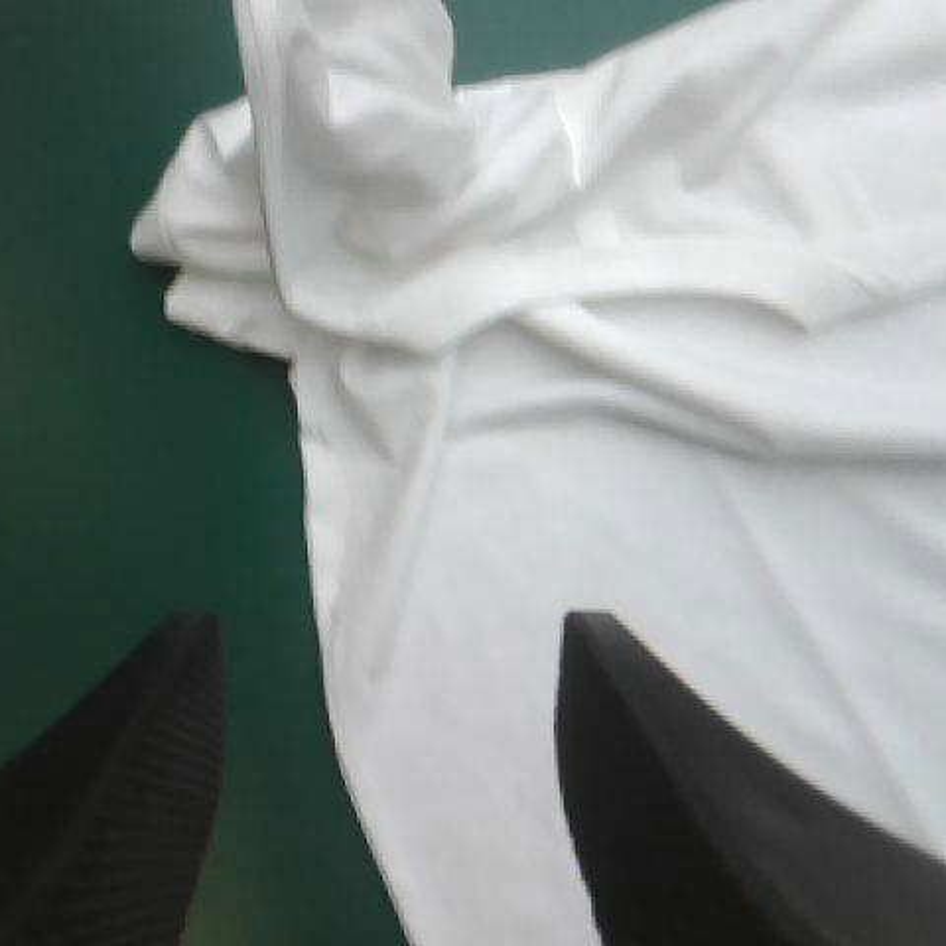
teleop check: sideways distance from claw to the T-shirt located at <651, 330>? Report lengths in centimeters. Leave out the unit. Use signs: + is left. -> -9.4
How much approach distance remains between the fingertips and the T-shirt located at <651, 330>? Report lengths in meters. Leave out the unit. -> 0.231
